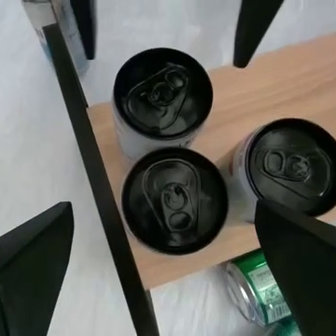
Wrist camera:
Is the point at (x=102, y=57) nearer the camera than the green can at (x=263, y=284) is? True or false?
False
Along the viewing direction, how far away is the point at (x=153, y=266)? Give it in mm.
I'd say 291mm.
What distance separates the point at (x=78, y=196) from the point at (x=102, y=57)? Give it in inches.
I get 7.1in.
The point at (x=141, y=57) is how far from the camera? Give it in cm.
The depth is 15.7cm.
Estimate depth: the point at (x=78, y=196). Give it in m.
Its depth is about 0.338m.
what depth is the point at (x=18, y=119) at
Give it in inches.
The point at (x=18, y=119) sits about 13.7in away.
